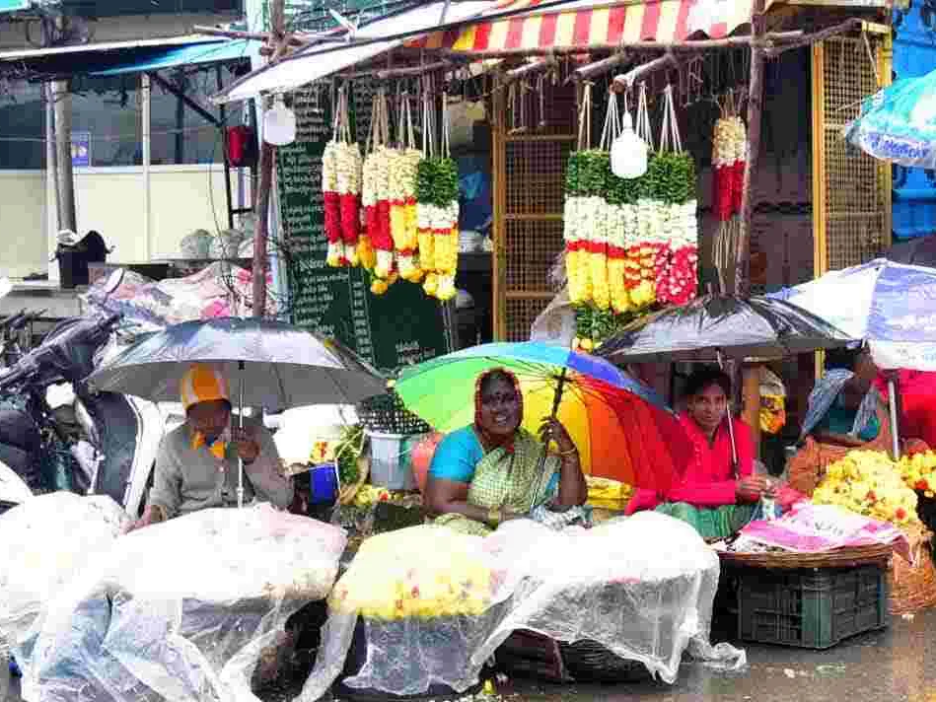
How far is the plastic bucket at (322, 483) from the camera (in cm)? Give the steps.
Endpoints: (324, 463), (324, 503)
Physical size: about 22.6 cm
Size in pixels = 503 - 463 = 40 px
Focal length: about 1640 px
Depth = focal length * physical size / size in pixels = 1640 * 22.6 / 40 = 926.6 cm
